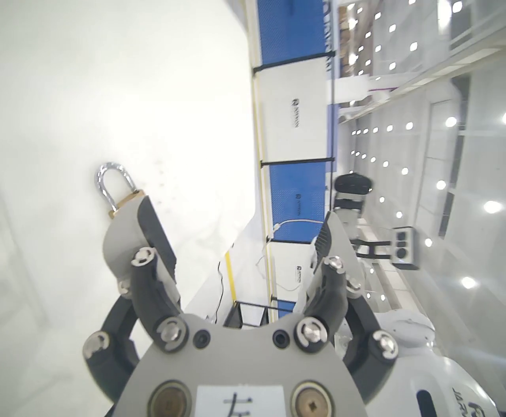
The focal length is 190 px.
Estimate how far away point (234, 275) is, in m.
2.36
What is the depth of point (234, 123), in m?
0.49
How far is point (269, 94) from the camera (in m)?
2.80
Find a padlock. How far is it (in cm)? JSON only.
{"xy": [109, 165], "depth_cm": 18.7}
